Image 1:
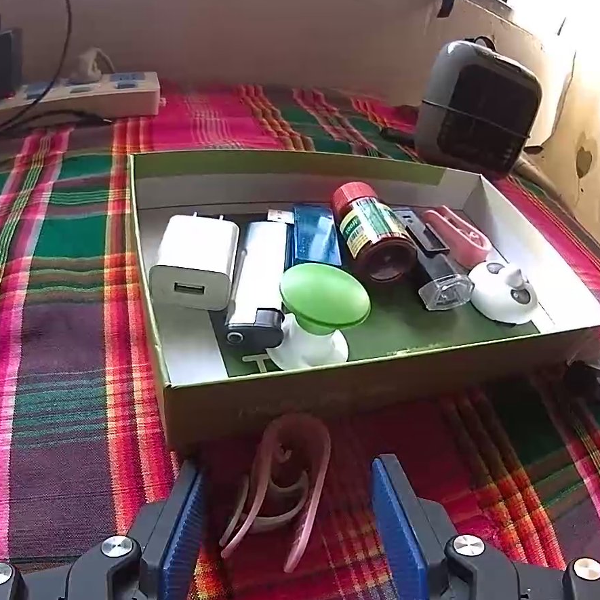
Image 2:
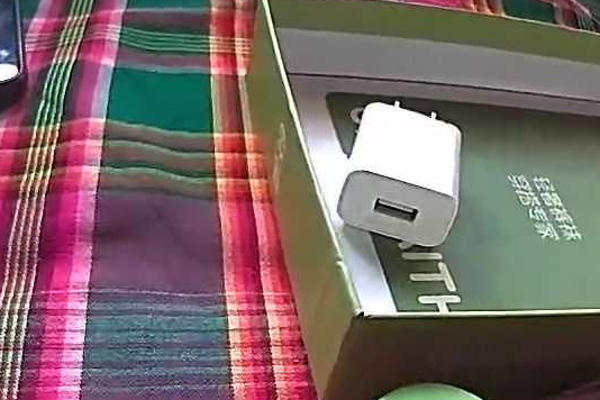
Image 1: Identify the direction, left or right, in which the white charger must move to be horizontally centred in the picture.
right
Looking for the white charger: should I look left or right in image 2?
right
